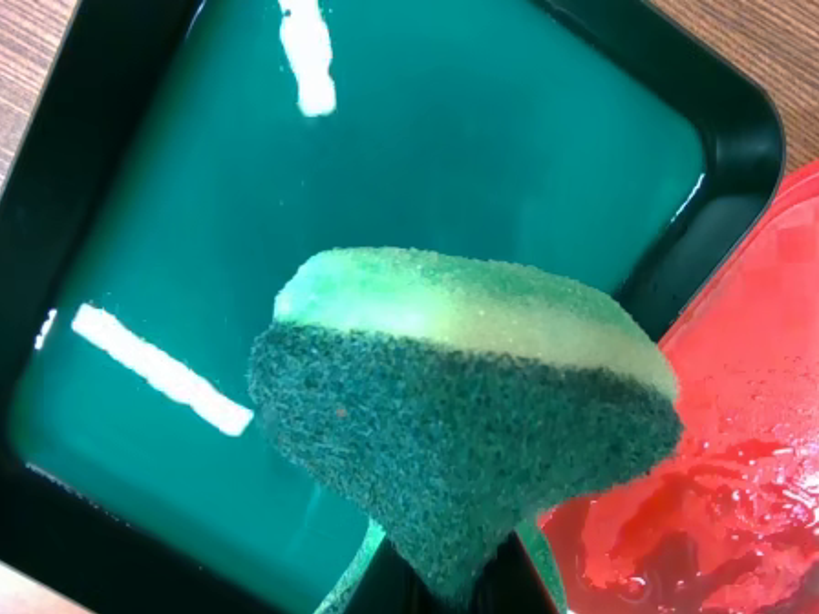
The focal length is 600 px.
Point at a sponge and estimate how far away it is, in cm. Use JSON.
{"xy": [463, 384], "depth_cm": 6.5}
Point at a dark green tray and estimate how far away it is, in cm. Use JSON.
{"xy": [523, 130], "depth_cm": 19.9}
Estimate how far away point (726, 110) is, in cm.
17.4
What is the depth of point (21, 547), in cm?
22.4
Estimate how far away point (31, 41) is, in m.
0.202
